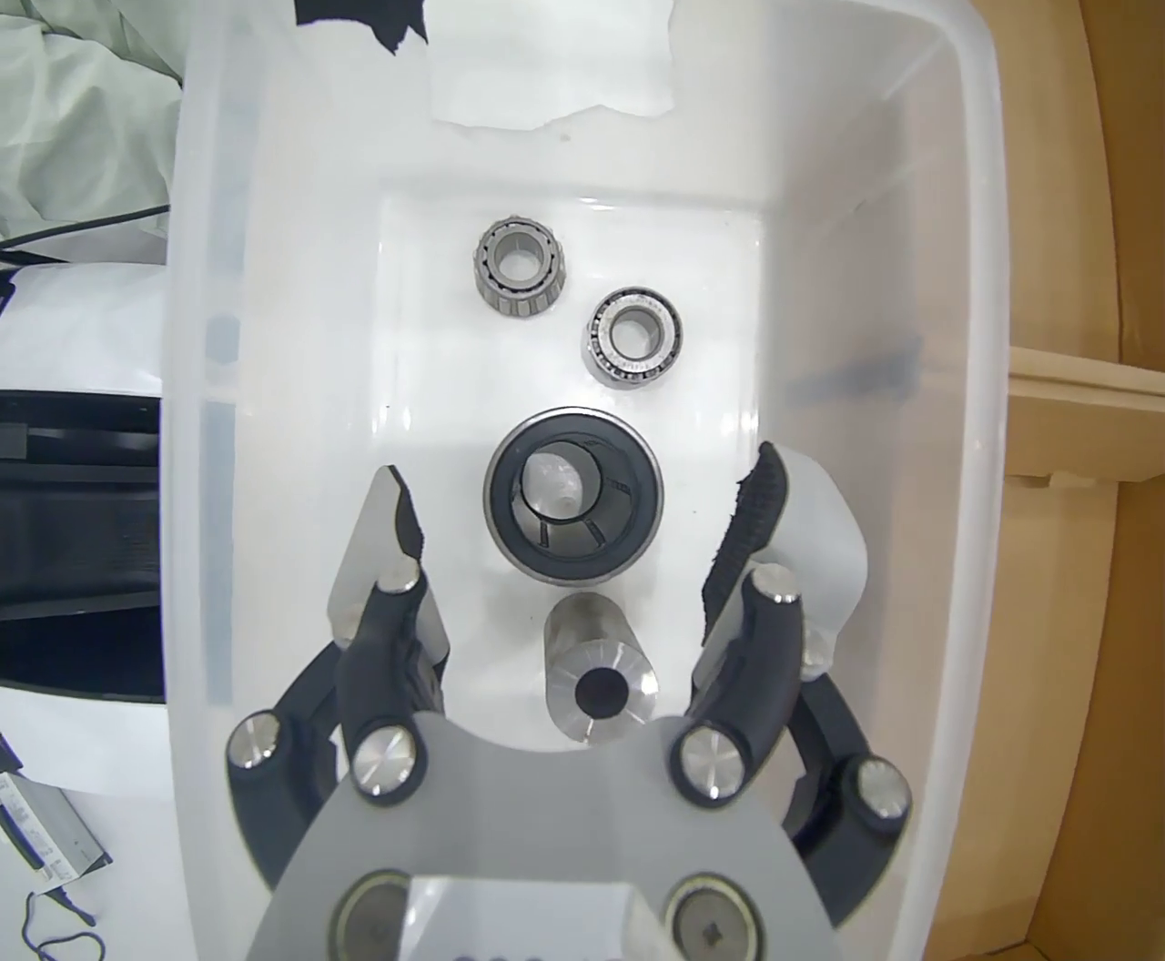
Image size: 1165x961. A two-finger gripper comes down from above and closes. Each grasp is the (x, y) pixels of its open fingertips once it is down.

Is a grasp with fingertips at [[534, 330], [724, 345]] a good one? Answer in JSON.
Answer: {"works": true}

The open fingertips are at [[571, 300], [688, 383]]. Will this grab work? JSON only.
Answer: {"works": true}

